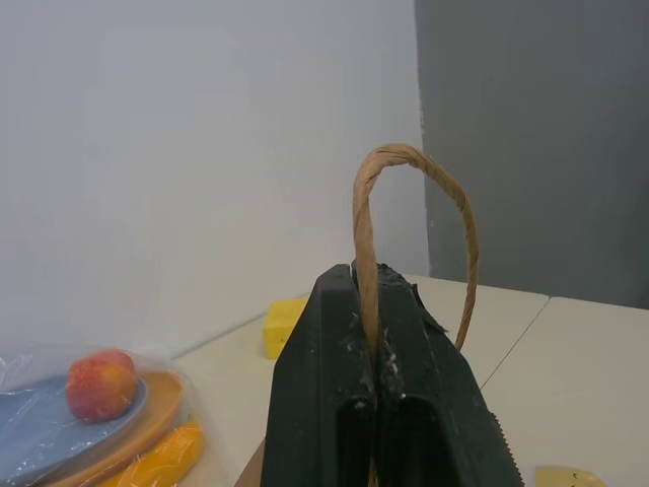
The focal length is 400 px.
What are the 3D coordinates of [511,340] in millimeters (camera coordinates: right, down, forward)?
(246, 127, 525)

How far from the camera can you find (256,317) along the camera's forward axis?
0.70 m

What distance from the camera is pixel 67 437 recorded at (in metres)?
0.37

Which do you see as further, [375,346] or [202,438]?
[202,438]

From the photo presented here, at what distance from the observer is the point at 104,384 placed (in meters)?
0.41

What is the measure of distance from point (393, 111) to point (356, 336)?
2.927 ft

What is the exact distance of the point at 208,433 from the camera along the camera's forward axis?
432 mm

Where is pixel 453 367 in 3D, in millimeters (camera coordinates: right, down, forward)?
(21, 20, 63)

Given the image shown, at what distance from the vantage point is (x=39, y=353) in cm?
47.7

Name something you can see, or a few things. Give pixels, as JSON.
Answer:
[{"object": "handle", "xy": [407, 161]}]

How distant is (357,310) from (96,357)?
460mm

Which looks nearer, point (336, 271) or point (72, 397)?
point (336, 271)

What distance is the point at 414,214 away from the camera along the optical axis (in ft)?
3.27

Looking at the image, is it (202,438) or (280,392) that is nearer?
(280,392)

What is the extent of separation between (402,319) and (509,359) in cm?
48.7

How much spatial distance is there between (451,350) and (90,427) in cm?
43.3

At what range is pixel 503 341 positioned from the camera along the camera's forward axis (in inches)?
20.76

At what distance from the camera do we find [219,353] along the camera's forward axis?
60.5 cm
